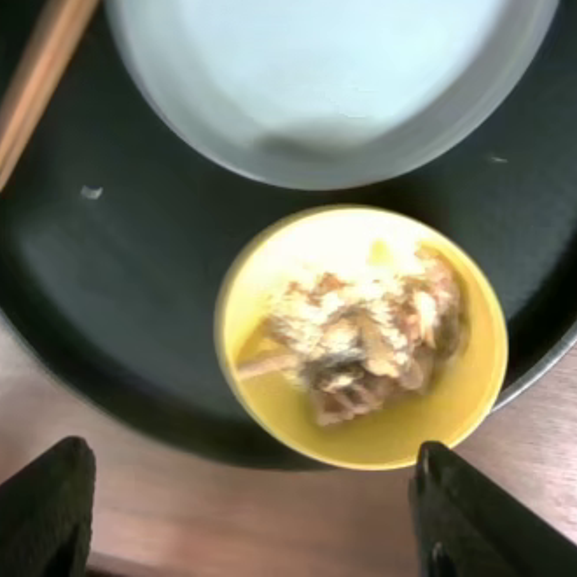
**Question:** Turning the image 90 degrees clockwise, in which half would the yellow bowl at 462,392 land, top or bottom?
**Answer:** bottom

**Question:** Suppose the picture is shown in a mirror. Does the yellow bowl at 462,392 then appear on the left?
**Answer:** yes

